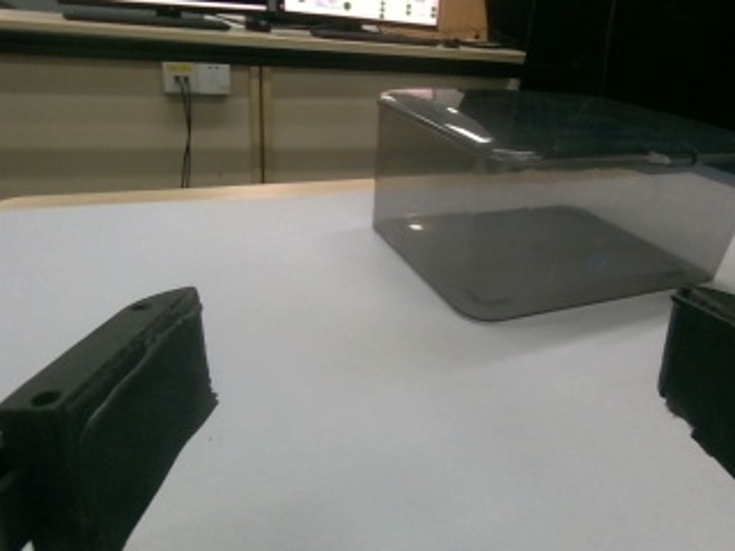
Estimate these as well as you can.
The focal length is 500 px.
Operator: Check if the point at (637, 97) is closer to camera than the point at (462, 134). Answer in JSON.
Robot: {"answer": false}
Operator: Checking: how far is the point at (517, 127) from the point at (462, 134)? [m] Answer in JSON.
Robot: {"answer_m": 0.042}
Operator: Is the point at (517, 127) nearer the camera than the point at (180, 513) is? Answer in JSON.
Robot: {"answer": false}
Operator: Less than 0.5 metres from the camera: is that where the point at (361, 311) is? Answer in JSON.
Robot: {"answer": true}
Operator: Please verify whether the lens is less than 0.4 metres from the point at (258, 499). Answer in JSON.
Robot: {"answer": true}
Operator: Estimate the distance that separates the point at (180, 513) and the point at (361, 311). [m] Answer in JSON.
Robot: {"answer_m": 0.148}
